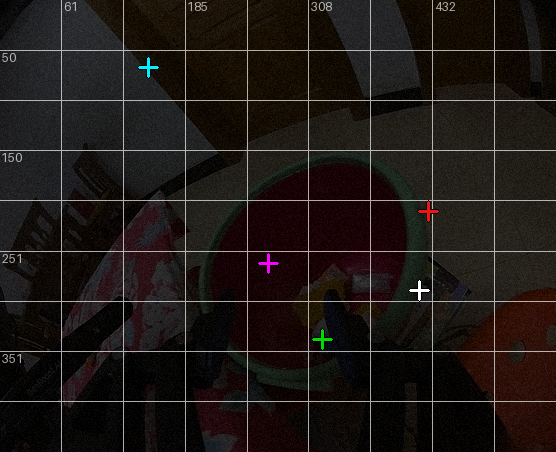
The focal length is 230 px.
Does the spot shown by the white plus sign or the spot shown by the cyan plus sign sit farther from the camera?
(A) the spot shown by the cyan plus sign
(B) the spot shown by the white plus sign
(A) the spot shown by the cyan plus sign

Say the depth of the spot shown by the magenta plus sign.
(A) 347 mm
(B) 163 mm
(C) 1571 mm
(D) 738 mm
(A) 347 mm

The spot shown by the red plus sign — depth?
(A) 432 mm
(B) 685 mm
(B) 685 mm

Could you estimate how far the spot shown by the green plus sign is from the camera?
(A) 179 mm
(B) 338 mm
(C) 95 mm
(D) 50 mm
(B) 338 mm

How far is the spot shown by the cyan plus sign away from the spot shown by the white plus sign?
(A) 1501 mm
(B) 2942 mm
(A) 1501 mm

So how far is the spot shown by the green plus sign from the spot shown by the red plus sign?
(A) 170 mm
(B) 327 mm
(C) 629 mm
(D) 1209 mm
(C) 629 mm

